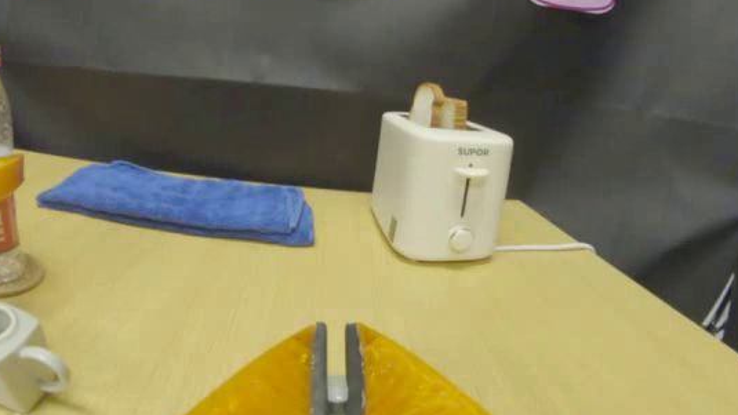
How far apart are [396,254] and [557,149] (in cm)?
34.1

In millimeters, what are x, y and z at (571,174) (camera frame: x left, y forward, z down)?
(-324, 674, -54)

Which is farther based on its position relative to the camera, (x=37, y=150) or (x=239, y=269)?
(x=37, y=150)

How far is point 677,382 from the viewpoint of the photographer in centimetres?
27.9

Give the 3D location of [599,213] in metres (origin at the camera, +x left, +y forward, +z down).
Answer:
(-0.379, 0.681, 0.018)

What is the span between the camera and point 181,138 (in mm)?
748

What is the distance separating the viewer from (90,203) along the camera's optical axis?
51.1 cm

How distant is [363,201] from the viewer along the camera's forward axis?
28.71 inches

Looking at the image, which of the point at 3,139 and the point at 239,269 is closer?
the point at 3,139

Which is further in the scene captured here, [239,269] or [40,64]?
[40,64]

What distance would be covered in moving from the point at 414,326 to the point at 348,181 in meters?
0.42

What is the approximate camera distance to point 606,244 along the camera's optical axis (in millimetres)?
694

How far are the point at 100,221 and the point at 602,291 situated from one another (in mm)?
611

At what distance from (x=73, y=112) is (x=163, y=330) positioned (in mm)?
657

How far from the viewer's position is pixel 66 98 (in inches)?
28.20

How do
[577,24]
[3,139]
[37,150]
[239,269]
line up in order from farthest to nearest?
[37,150], [577,24], [239,269], [3,139]

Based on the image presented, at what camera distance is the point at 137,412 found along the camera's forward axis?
0.23 metres

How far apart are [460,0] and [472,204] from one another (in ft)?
1.19

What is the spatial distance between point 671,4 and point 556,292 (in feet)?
1.73

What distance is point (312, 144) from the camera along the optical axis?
737 millimetres

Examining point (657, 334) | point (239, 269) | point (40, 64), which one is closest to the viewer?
point (657, 334)

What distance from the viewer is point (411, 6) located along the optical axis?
2.041ft

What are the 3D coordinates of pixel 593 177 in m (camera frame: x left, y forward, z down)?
(-0.361, 0.665, -0.047)
